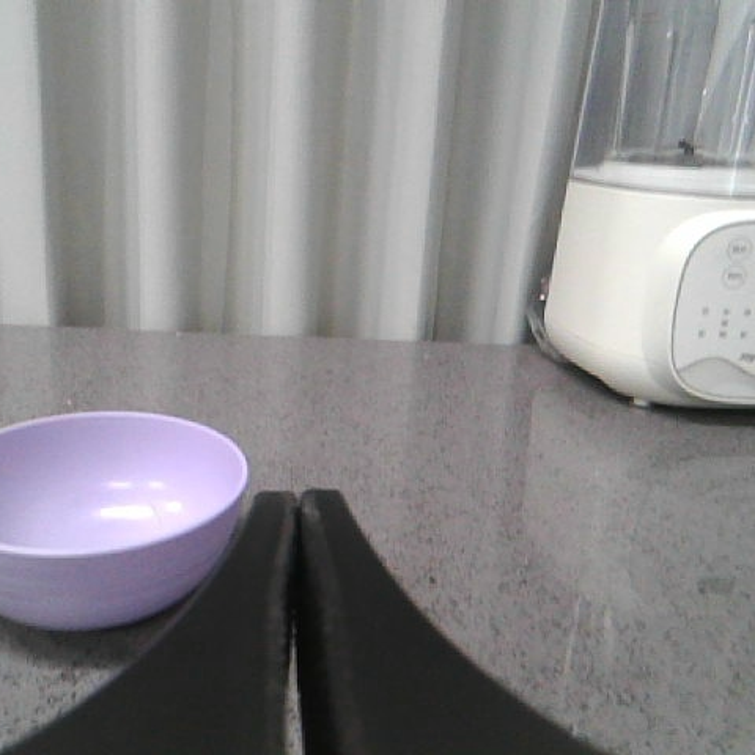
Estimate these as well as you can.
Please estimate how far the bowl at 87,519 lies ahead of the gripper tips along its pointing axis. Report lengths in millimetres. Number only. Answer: 230
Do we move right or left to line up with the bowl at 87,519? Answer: left
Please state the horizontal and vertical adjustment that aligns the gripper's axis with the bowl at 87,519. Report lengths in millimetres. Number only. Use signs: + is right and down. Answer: -103, 144
